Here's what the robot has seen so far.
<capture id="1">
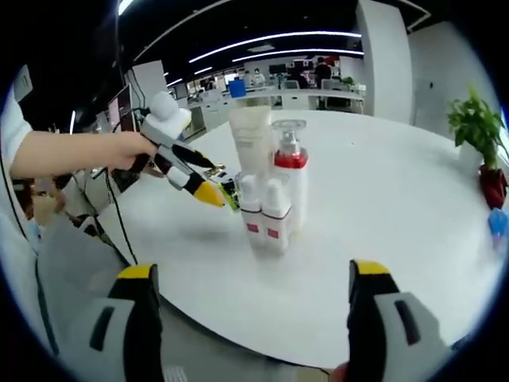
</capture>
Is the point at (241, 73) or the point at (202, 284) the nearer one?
the point at (202, 284)
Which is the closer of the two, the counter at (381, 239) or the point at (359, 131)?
the counter at (381, 239)
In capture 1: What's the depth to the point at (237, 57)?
approx. 413 centimeters
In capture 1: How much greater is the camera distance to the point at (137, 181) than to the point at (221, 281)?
approx. 32 centimeters
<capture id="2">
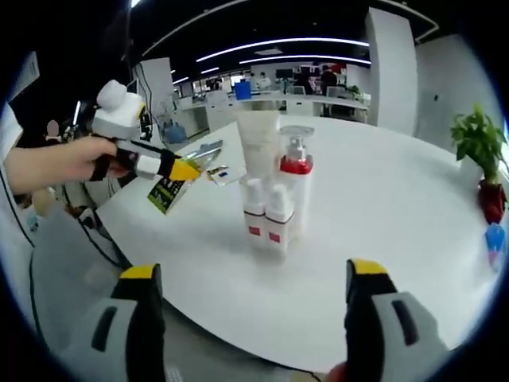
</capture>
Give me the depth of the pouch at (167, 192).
approx. 23 centimeters
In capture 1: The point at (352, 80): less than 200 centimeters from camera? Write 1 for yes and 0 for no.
0
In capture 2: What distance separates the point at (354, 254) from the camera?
approx. 21 centimeters
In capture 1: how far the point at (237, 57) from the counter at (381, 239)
approx. 591 centimeters
